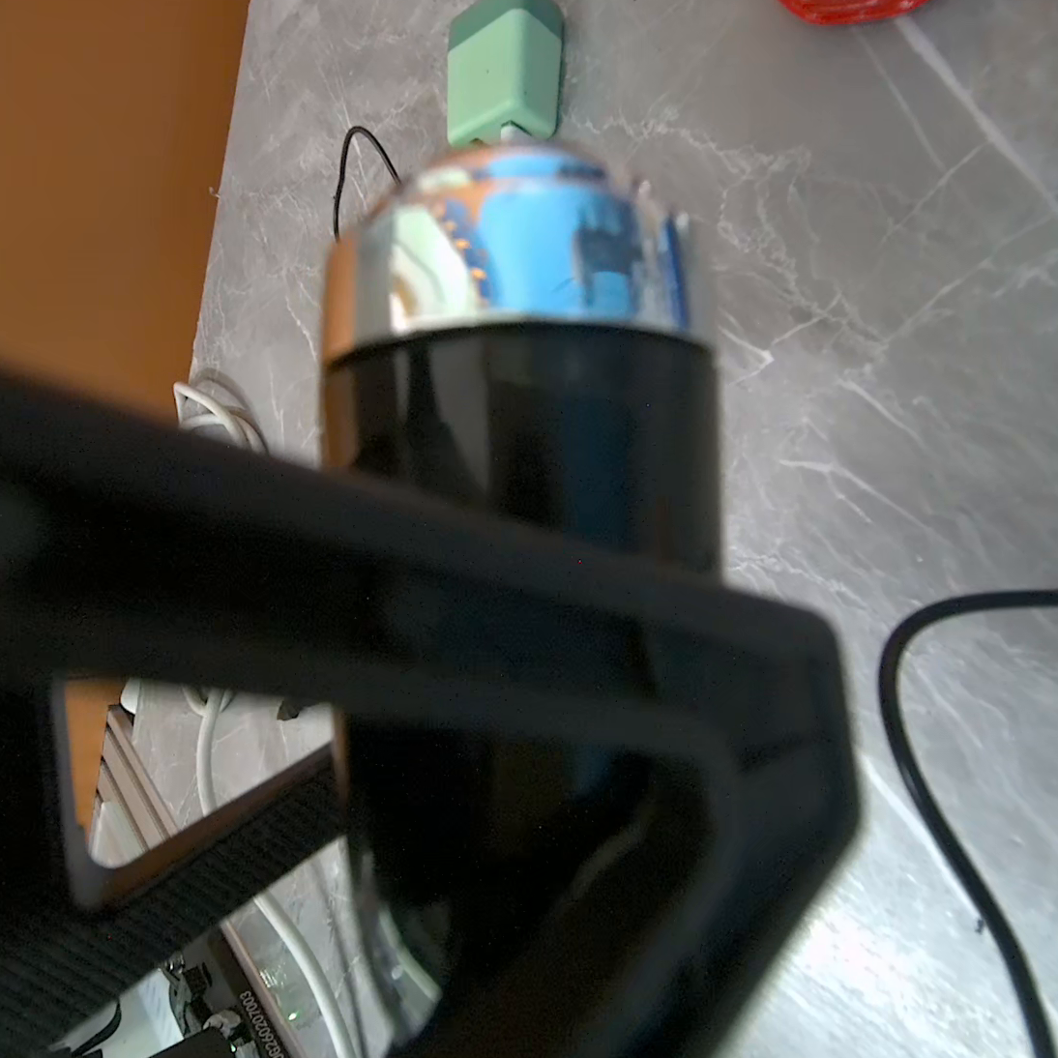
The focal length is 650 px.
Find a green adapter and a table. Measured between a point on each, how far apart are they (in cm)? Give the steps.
Green adapter: at (503, 70), depth ~ 23.2 cm
Table: at (923, 698), depth ~ 15.5 cm
Offset across the image ~ 21.3 cm
Depth offset = 23.2 - 15.5 = 7.7 cm
Straight-line distance = sqrt(offset across the image**2 + depth offset**2) = sqrt(21.3**2 + 7.7**2) = 22.6 cm
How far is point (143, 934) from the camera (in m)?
0.077
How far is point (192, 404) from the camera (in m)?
0.473
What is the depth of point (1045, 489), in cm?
14.2
